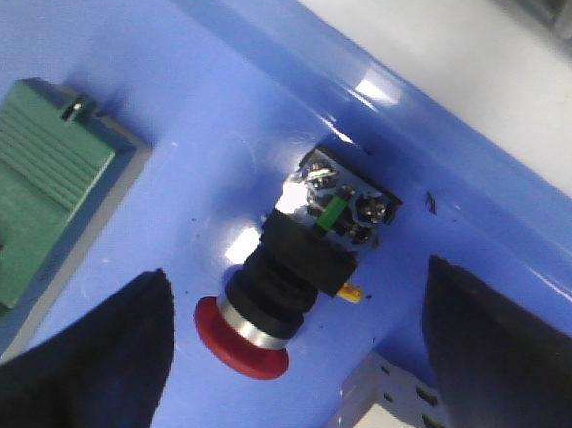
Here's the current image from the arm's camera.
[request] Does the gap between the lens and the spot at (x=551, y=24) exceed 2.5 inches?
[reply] yes
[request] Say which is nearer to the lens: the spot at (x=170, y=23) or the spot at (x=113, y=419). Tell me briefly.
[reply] It looks like the spot at (x=113, y=419) is nearer.
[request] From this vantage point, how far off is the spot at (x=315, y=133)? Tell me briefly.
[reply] It's about 7 inches away.
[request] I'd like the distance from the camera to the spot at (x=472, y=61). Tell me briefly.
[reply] Approximately 7 inches.
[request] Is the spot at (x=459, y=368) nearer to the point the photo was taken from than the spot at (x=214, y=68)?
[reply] yes
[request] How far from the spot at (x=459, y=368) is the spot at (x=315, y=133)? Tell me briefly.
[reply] 4 inches or so.
